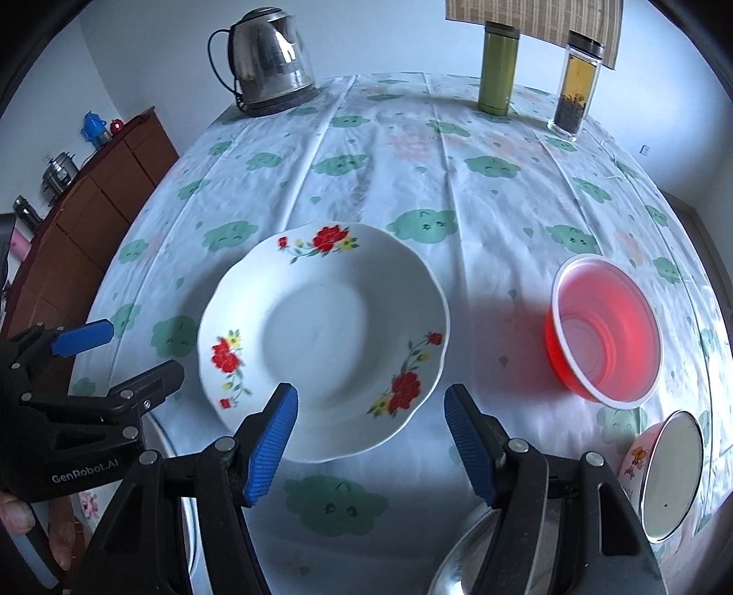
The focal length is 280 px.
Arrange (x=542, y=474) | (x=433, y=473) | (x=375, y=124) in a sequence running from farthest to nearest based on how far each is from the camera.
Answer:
(x=375, y=124), (x=433, y=473), (x=542, y=474)

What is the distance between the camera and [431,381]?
0.155 metres

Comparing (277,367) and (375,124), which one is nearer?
(277,367)

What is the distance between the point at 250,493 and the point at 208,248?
276 millimetres

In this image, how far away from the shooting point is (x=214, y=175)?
0.340 meters

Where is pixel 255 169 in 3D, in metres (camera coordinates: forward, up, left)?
(0.326, 0.199, 0.155)

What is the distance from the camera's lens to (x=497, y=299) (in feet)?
0.681

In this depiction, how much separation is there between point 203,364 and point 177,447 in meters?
0.084

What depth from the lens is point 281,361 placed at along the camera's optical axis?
200 mm

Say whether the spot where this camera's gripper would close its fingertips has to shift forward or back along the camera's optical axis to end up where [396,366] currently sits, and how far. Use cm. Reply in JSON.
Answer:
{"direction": "forward", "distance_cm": 4.8}

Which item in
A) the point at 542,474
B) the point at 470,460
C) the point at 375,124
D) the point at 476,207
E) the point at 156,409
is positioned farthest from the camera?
the point at 375,124

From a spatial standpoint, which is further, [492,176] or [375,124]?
[375,124]

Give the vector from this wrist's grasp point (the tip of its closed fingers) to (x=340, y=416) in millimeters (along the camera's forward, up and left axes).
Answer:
(39, -27, 19)

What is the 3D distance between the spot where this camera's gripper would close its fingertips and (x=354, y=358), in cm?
6.9

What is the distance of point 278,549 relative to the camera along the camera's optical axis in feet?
0.449

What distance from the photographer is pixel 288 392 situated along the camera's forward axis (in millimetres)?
108

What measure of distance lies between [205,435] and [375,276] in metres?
0.183

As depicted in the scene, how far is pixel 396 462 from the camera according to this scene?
6.41 inches

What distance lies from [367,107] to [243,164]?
0.757 feet

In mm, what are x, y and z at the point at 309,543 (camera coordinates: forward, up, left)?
(139, -153, 40)

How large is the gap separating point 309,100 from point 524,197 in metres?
0.460

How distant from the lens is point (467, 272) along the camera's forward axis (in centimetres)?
22.1

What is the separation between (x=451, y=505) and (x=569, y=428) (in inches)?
4.06

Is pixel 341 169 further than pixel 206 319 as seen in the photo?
Yes

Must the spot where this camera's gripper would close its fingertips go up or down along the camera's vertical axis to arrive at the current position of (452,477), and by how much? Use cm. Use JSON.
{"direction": "down", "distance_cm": 6.8}

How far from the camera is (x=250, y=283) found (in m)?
0.212

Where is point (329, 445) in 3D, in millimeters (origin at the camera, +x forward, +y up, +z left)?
(149, -75, 23)
